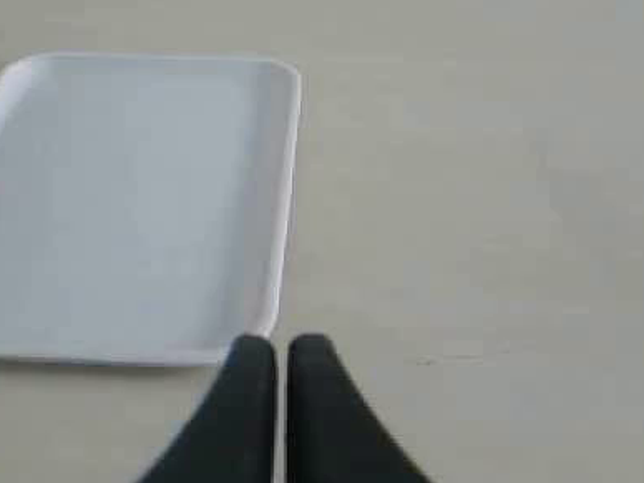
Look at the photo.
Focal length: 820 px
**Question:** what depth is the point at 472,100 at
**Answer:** About 519 millimeters.

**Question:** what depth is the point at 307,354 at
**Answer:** About 113 millimeters.

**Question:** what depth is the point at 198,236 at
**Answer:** About 405 millimeters.

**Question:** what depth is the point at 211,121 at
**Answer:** About 490 millimeters.

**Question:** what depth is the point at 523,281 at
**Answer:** About 389 millimeters.

